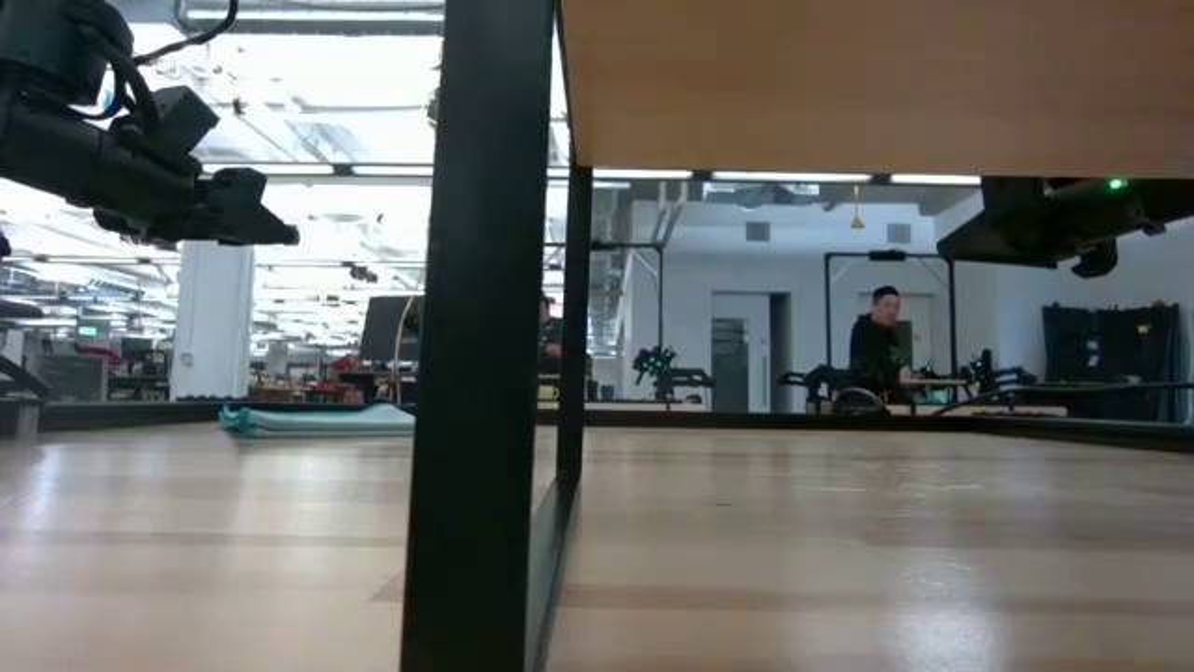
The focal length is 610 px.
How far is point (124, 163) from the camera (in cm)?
44.4
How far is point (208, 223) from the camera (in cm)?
45.4
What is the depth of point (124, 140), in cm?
44.5
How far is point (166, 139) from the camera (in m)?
0.47
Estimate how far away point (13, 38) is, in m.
0.40
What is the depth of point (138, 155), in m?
0.46
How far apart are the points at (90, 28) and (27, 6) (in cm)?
3.3
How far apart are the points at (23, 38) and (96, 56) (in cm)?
3.7
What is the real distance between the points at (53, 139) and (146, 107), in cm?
9.8
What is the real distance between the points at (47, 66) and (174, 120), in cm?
8.0
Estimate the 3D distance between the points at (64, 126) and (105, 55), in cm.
6.3
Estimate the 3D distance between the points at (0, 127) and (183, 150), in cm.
11.1
